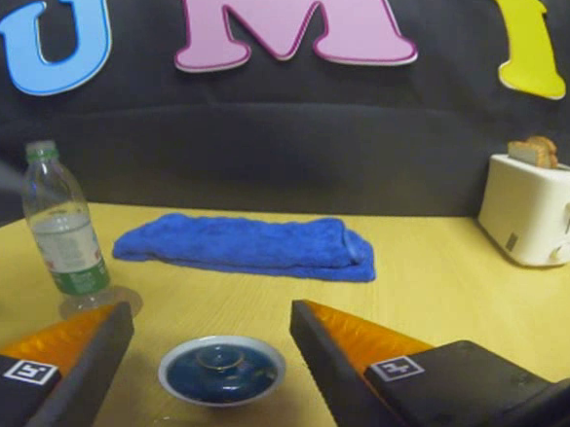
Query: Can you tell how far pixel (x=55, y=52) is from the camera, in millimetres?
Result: About 455 millimetres.
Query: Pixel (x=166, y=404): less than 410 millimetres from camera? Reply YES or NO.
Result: YES.
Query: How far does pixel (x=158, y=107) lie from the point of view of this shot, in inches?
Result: It's about 21 inches away.
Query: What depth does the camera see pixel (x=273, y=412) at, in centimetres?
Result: I'd say 19 centimetres.
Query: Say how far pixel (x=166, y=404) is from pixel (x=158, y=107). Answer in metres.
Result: My estimate is 0.54 metres.
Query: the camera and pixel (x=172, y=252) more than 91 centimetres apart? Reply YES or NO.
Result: NO.
